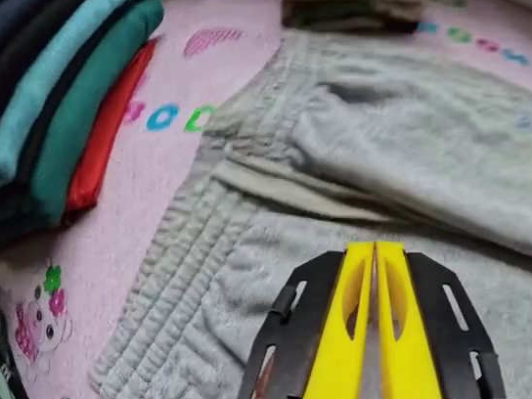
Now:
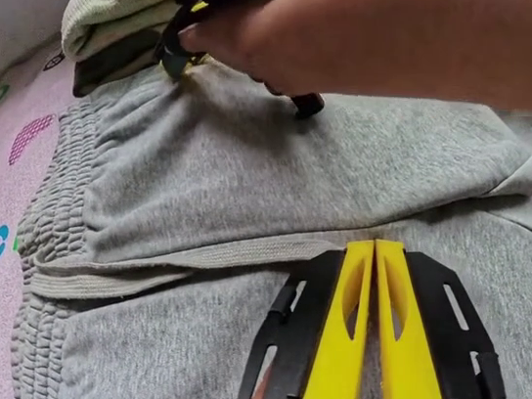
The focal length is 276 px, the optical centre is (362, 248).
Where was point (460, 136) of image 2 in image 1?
out of view
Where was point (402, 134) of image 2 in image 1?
out of view
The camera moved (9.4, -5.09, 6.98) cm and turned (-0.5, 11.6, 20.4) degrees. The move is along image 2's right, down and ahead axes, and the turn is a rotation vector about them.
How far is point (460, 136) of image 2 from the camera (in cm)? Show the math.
In image 1: out of view, so can't triangulate
Depth: about 25.9 cm
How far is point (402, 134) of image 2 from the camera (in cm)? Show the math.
In image 1: out of view, so can't triangulate
Depth: about 26.1 cm
